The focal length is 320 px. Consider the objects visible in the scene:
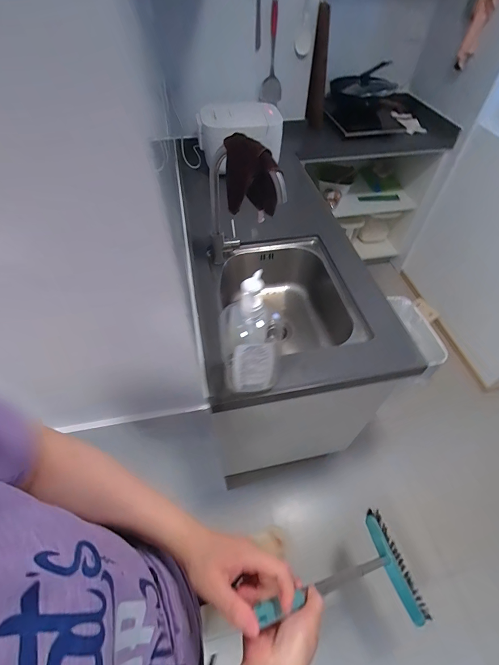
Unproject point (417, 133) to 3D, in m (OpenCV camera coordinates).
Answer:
(0.847, -1.007, 1.603)

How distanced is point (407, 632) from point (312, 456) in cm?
70.1

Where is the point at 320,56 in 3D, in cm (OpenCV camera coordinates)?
(30.0, -117.6, 134.9)

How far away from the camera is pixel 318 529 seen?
52.34 inches

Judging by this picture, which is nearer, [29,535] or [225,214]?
[29,535]

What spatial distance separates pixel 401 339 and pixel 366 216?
1.483 metres

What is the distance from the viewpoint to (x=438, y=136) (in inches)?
62.74

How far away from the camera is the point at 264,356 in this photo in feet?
1.978

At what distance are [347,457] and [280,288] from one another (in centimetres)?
87.5

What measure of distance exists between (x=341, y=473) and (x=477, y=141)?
1736mm

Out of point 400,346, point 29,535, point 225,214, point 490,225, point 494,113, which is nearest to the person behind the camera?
point 29,535

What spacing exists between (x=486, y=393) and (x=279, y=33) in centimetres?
192.0

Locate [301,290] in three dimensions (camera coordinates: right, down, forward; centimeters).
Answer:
(20.3, -16.3, 122.6)

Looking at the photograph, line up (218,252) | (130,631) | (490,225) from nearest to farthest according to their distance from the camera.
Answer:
(130,631) < (218,252) < (490,225)

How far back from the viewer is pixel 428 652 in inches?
46.18

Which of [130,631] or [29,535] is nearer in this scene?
[29,535]

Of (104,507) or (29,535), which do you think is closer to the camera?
(29,535)

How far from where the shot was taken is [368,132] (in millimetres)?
1634

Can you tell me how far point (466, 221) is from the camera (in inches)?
74.12

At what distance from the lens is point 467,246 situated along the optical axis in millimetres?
1984

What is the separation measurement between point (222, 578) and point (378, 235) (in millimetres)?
2220

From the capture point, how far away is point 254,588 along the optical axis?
14.13 inches

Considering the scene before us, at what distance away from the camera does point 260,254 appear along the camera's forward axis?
1129 mm
